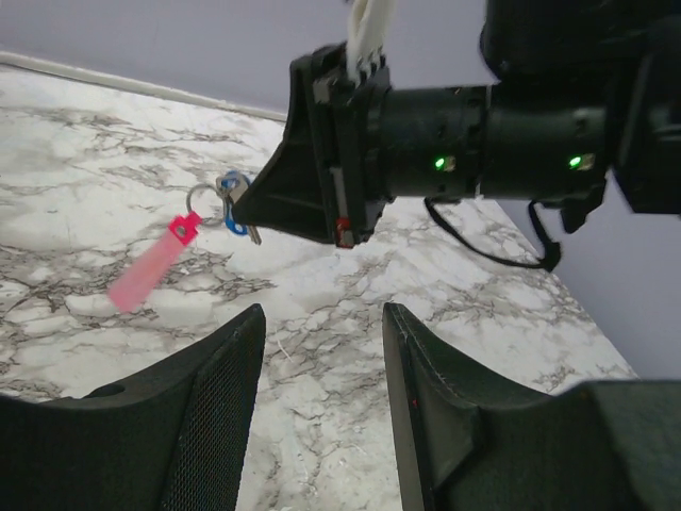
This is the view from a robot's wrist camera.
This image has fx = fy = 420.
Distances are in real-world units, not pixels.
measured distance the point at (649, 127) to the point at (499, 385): 142 mm
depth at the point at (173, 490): 68 mm
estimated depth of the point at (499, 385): 75 mm
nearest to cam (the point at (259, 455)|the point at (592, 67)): the point at (592, 67)
